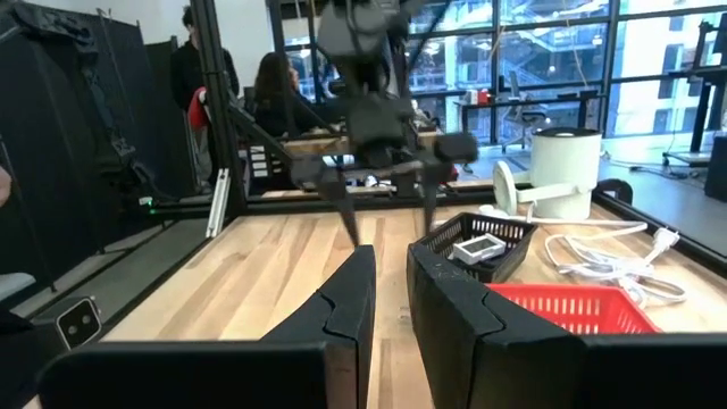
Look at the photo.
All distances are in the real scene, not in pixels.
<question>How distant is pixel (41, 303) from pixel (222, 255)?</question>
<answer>About 224.2 centimeters</answer>
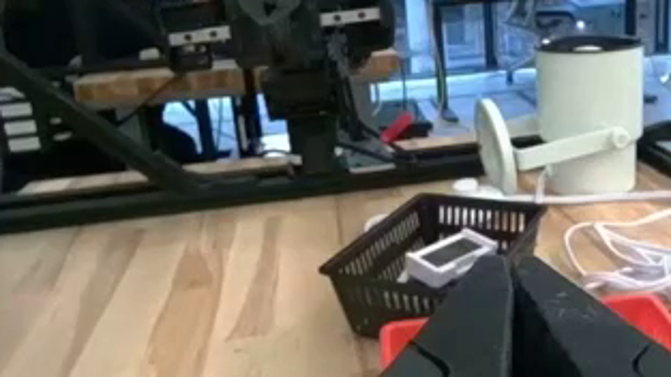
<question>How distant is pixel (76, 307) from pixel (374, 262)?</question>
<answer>About 23.8 centimeters</answer>
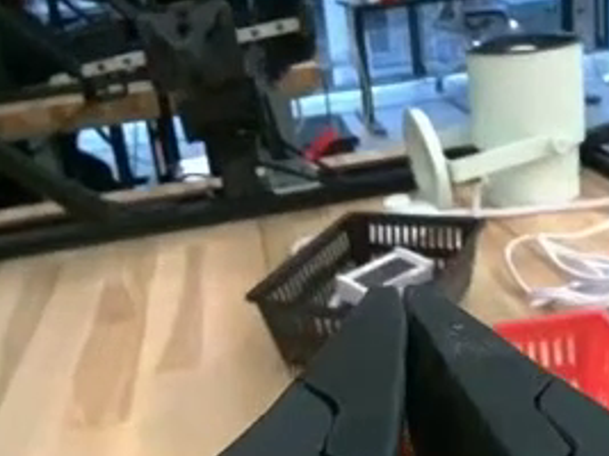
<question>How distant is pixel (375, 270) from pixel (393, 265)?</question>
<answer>About 1.5 centimeters</answer>
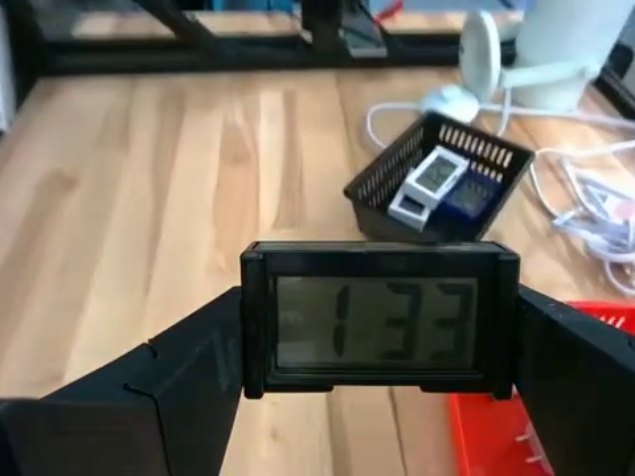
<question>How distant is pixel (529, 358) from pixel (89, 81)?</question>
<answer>About 60.3 centimeters</answer>
